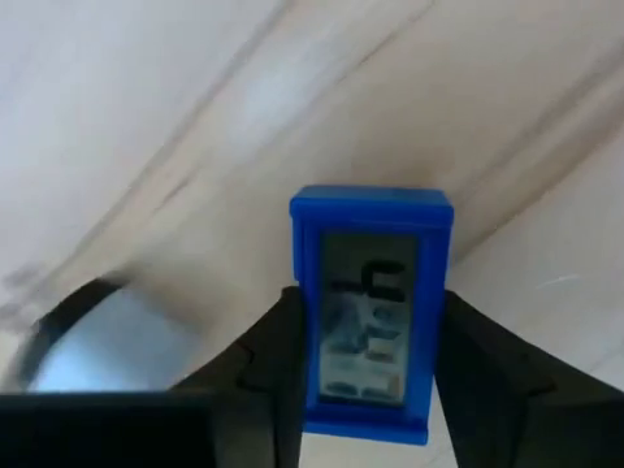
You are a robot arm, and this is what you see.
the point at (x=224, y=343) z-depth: 12.7 centimeters
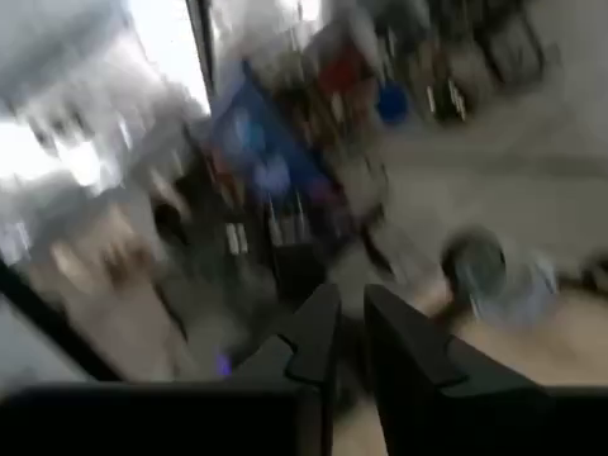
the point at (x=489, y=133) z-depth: 350.3 centimeters
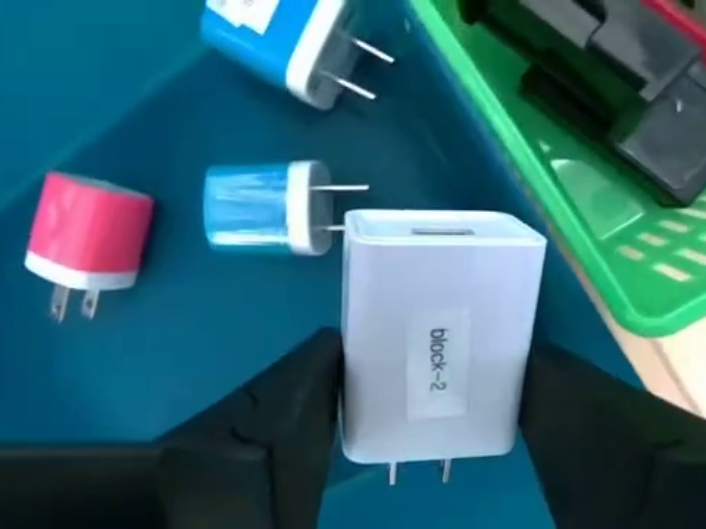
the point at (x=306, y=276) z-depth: 18.0 centimeters
